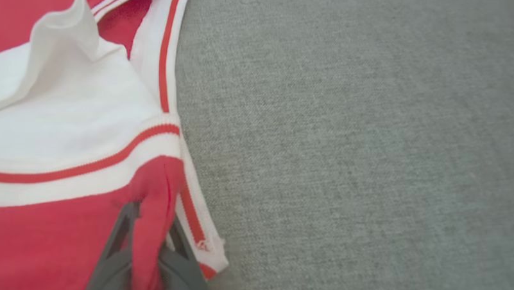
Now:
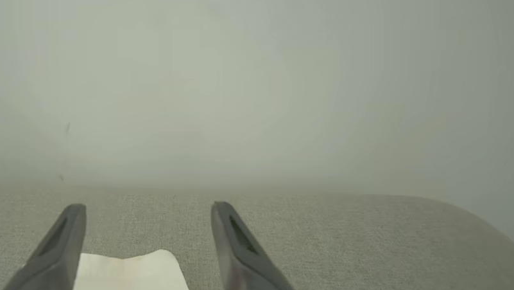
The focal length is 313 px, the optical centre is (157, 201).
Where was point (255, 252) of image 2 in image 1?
on the gripper
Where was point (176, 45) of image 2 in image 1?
out of view
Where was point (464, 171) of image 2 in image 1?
out of view
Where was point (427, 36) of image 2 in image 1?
out of view
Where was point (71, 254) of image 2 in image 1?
on the gripper
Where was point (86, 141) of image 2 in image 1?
out of view
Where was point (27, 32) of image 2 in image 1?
out of view
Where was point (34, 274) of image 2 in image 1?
on the gripper
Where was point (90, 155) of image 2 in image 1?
out of view
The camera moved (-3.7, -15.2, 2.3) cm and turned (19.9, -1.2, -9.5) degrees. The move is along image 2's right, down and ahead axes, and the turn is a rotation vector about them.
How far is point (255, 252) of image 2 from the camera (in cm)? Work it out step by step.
Match in image 1: it moves with the camera, so can't triangulate
Depth ≈ 8.7 cm
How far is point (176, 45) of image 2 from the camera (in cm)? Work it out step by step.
Match in image 1: out of view, so can't triangulate
Depth ≈ 35.9 cm
